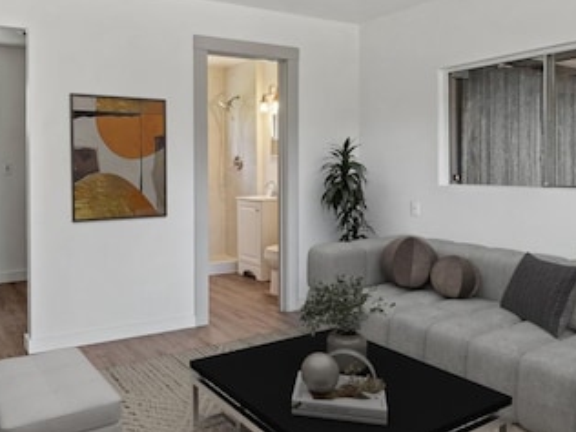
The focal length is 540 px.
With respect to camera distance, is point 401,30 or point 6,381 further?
point 401,30

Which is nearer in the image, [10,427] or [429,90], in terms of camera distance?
[10,427]

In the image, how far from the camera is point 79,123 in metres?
3.90

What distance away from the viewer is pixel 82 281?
4027 mm

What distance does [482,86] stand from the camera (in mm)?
4572

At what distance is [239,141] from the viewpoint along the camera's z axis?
23.1ft

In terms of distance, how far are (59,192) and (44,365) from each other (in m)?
1.67

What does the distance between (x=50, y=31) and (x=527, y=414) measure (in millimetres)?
3834

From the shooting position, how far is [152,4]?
4.18 m

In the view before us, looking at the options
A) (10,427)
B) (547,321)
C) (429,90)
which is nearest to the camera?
(10,427)

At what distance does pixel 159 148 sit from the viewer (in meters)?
4.32

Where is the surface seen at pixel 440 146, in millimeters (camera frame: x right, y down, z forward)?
(1249, -592, 4730)

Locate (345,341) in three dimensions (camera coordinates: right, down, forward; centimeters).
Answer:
(25, 57, 257)

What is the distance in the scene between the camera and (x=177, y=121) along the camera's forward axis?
14.4 ft

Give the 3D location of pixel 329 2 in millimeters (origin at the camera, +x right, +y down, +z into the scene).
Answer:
(333, -1834, 4646)

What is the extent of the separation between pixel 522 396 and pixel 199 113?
9.94ft

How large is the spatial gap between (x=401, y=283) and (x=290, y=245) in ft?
4.18

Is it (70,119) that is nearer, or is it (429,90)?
(70,119)

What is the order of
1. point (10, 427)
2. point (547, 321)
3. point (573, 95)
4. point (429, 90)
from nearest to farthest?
point (10, 427) → point (547, 321) → point (573, 95) → point (429, 90)

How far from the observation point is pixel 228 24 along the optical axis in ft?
15.1

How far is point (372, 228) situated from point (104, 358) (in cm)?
277

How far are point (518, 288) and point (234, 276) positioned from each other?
12.5 feet

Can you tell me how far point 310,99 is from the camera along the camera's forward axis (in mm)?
5145
